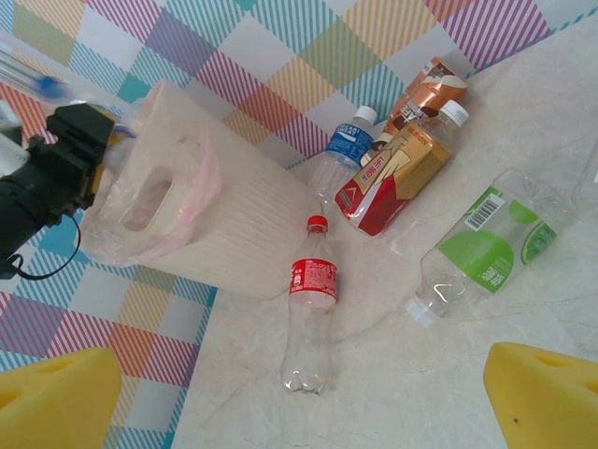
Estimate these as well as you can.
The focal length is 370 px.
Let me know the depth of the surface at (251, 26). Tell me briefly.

The surface at (251, 26) sits about 507mm away.

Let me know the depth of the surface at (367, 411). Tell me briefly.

The surface at (367, 411) sits about 388mm away.

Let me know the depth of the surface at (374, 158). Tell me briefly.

The surface at (374, 158) sits about 457mm away.

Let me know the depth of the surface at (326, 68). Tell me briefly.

The surface at (326, 68) sits about 543mm away.

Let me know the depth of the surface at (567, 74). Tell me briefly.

The surface at (567, 74) sits about 372mm away.

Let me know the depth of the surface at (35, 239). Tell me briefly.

The surface at (35, 239) sits about 656mm away.

